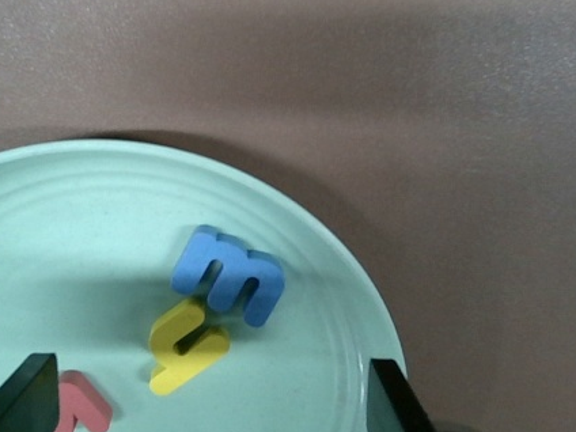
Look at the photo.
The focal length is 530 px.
Which half of the photo should I crop off to keep the red letter @ 84,404, right or left?

Right.

Which direction in the picture, right or left, would the red letter @ 84,404 travel if it were pushed directly away from the gripper?

Left.

